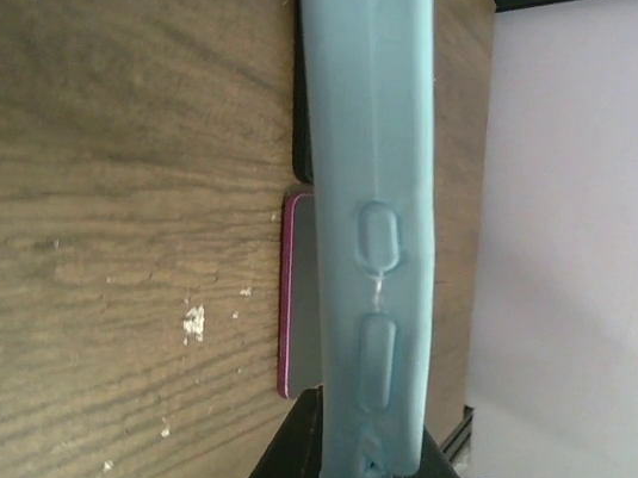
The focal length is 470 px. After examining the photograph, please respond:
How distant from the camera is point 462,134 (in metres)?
0.65

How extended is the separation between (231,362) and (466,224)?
20.08 inches

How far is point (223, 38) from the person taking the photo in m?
0.27

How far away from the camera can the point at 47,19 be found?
0.614 feet

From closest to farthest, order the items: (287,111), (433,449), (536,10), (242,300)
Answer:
(433,449) → (242,300) → (287,111) → (536,10)

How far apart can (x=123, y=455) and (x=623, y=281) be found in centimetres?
75.0

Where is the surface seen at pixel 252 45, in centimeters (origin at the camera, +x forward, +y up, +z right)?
(28.4, 11.6, -4.0)

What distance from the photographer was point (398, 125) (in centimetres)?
4.3

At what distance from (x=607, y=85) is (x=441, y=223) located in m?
0.40

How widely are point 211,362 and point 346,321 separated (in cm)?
24.2

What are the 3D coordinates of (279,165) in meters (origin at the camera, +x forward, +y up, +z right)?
(0.314, 0.049, -0.026)

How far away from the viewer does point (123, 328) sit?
224mm

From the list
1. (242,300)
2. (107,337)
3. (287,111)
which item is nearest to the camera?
(107,337)

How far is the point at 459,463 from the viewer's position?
76.9cm

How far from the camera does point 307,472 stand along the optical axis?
0.204ft

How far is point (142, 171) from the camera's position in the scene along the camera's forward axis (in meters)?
0.23

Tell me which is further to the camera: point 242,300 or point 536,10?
point 536,10

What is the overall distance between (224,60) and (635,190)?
700 millimetres

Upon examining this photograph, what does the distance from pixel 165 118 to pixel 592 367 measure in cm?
76.5

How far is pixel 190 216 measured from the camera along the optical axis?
0.25 m

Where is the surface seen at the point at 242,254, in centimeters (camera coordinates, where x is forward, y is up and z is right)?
(29.0, -1.0, -4.6)

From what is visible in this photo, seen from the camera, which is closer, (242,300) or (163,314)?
(163,314)

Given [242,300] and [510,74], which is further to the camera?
[510,74]
